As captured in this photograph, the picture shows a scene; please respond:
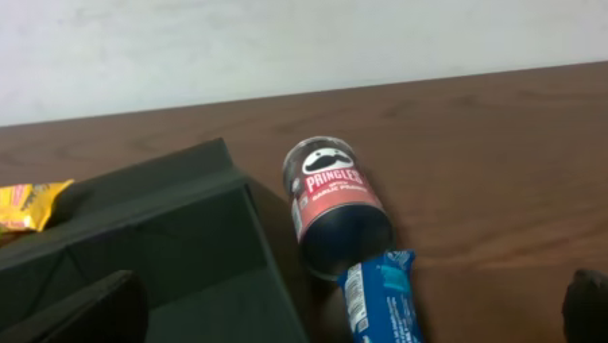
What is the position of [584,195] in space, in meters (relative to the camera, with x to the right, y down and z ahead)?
(0.233, 0.020, 0.342)

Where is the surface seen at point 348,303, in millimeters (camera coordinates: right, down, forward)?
(27, 79, 266)

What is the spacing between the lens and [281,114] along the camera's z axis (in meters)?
0.581

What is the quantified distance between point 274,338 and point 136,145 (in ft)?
1.242

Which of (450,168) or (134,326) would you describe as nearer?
(134,326)

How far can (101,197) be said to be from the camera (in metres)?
0.486

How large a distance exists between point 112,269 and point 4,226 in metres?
0.196

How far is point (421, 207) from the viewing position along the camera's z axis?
1.224 ft

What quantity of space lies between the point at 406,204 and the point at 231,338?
177 mm

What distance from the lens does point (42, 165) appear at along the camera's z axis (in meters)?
0.592

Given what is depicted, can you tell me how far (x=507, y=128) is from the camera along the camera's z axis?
0.445m

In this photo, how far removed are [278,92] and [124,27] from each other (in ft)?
0.729

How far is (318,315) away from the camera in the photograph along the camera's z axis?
0.305m

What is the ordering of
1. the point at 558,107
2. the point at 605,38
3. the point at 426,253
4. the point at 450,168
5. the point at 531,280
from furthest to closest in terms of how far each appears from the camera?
1. the point at 605,38
2. the point at 558,107
3. the point at 450,168
4. the point at 426,253
5. the point at 531,280

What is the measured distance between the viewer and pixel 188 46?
604 millimetres

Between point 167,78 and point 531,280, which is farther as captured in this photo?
point 167,78

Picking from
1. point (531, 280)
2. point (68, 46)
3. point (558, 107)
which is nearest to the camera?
point (531, 280)

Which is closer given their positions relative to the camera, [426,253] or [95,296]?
[95,296]

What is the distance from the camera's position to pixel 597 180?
0.352m

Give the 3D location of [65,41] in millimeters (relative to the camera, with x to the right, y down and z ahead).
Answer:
(-331, -182, 633)

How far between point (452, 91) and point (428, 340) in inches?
14.24

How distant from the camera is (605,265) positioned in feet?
0.926

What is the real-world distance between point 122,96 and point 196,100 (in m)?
0.113
